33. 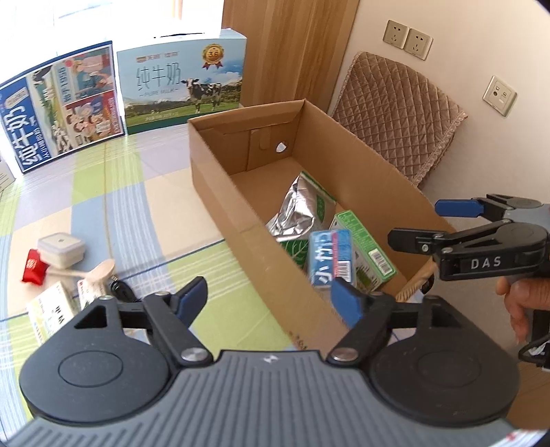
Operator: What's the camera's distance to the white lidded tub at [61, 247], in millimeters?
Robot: 254 mm from the camera.
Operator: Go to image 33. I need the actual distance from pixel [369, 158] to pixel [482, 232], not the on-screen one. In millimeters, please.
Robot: Just about 244 mm.
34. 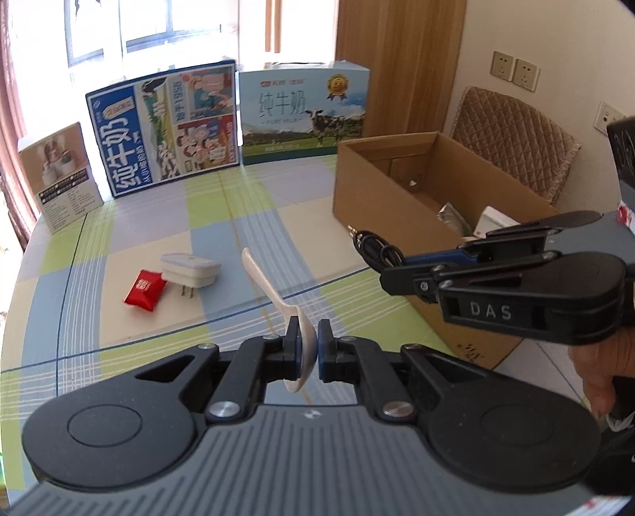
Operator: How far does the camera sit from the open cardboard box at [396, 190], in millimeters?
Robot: Depth: 314 mm.
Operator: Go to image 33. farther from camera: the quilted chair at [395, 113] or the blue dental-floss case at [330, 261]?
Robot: The quilted chair is the farther one.
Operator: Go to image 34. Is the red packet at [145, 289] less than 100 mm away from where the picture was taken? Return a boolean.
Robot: false
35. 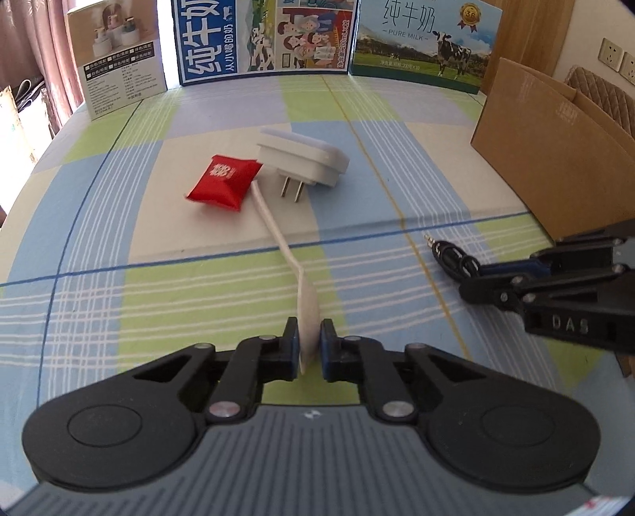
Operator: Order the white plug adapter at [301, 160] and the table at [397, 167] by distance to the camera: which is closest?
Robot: Pretty sure it's the white plug adapter.
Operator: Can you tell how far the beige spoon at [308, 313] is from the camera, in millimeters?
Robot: Depth: 145 mm.
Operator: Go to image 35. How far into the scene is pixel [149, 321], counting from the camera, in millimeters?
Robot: The camera is 165 mm from pixel [149, 321].
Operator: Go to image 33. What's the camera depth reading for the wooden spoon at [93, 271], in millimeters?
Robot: The depth is 268 mm.
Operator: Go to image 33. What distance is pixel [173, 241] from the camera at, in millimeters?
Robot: Somewhere near 352 mm.
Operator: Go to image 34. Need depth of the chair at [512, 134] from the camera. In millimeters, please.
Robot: It's 673 mm away.
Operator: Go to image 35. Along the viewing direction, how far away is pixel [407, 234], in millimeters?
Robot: 225 mm, roughly.
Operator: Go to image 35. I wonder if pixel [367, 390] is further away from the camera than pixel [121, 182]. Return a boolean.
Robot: false
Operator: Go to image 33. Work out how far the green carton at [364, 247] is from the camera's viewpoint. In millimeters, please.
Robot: It's 319 mm away.
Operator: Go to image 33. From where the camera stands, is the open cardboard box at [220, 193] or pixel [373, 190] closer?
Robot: the open cardboard box at [220, 193]
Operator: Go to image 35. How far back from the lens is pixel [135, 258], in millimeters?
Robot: The camera is 192 mm from pixel [135, 258].
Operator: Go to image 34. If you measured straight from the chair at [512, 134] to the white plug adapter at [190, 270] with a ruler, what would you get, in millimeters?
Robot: Approximately 886 mm.
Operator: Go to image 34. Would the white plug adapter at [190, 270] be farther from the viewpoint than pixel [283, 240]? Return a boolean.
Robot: false
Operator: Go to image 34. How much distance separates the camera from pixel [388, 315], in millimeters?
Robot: Depth: 348 mm.
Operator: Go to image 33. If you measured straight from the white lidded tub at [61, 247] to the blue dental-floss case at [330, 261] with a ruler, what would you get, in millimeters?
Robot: Roughly 344 mm.
